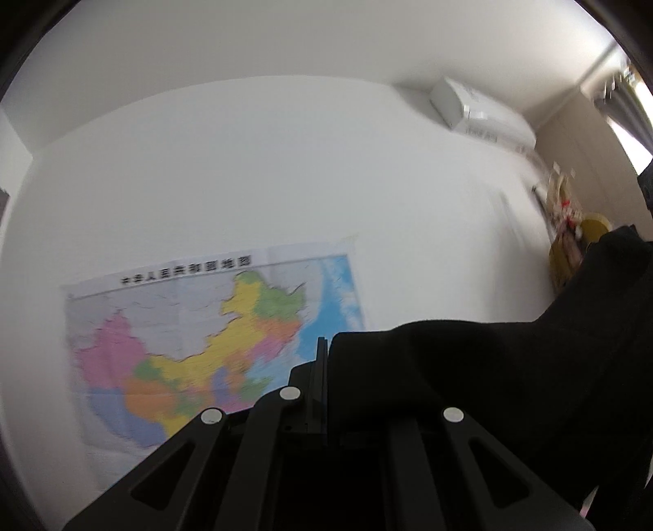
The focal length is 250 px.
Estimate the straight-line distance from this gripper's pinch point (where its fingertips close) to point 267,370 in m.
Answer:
0.36

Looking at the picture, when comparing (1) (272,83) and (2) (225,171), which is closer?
(2) (225,171)

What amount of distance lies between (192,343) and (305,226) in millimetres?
344

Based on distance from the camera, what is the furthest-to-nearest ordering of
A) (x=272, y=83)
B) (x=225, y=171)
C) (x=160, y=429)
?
1. (x=272, y=83)
2. (x=225, y=171)
3. (x=160, y=429)

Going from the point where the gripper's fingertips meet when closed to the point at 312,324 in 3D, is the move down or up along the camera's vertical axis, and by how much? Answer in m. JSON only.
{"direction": "down", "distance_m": 0.053}

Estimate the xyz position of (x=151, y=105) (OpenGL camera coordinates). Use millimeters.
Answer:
(-640, 635, -576)

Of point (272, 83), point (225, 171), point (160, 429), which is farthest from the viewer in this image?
point (272, 83)

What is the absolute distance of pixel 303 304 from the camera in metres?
0.49

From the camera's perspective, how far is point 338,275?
1.690 feet

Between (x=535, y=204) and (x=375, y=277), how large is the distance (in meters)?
1.16

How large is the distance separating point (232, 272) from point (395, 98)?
34.28 inches

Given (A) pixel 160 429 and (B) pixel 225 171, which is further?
(B) pixel 225 171

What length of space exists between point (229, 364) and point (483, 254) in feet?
2.47

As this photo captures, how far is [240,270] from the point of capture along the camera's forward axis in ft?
1.60

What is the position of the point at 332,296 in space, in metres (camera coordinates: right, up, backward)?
(0.012, -0.034, -0.501)

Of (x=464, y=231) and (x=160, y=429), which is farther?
(x=464, y=231)

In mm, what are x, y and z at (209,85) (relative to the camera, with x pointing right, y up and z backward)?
(-417, 693, -620)

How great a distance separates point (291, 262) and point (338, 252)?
4.07 inches

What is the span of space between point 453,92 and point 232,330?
47.83 inches

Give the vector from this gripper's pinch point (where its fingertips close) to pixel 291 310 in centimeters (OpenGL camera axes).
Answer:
(-6.8, -2.5, -35.2)

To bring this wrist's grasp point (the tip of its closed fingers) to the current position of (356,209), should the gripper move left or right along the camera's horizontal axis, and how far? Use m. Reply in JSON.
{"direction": "right", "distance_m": 0.071}

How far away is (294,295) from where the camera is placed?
491 mm

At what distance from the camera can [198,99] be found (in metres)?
0.60

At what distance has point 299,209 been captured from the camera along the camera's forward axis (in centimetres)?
54.0

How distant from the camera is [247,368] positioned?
443 mm

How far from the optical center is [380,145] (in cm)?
64.3

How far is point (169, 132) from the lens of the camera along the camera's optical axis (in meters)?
0.55
